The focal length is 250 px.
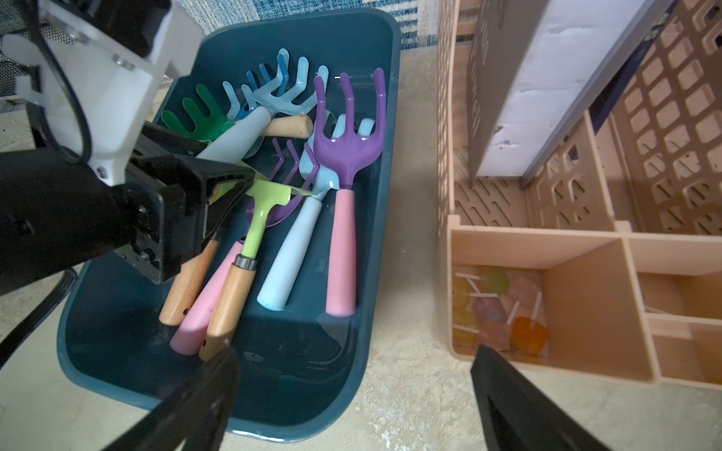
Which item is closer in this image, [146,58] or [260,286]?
[146,58]

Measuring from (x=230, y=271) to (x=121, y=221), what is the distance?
0.100 meters

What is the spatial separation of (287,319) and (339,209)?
107mm

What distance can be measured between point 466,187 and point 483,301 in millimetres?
105

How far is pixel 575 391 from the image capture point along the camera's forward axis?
0.600ft

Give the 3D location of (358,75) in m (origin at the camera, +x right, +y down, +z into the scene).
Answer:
(0.002, -0.172, 0.313)

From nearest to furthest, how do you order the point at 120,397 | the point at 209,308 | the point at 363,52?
the point at 120,397
the point at 209,308
the point at 363,52

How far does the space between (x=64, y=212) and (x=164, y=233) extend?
0.041m

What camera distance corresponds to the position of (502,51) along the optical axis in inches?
6.69

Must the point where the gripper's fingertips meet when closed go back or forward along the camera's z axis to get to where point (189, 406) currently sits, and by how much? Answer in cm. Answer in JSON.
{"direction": "back", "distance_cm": 2.4}

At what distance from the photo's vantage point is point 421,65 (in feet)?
1.077

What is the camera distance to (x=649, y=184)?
20.1cm

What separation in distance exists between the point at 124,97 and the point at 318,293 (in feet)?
0.603

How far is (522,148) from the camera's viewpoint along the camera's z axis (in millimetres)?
199

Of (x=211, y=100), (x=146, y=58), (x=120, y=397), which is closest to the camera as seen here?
(x=146, y=58)

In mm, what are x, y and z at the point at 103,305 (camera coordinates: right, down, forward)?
(-226, 68, 225)

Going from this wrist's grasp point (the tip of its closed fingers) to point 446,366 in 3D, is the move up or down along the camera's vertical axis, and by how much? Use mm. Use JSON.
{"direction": "down", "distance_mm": 56}

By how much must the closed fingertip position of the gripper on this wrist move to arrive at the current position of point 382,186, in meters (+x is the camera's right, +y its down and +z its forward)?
(0.018, -0.076, 0.092)

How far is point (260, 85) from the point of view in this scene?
34.1 cm

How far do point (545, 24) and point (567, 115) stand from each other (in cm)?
6.9

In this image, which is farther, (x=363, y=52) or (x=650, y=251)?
(x=363, y=52)

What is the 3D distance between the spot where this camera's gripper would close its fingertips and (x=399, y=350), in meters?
0.134

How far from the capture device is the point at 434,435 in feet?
0.621

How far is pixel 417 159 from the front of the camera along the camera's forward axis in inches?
10.97

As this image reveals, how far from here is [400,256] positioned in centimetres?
24.3

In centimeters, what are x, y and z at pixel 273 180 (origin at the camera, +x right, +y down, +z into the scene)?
(-9.7, -4.8, 29.6)

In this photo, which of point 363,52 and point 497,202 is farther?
point 363,52
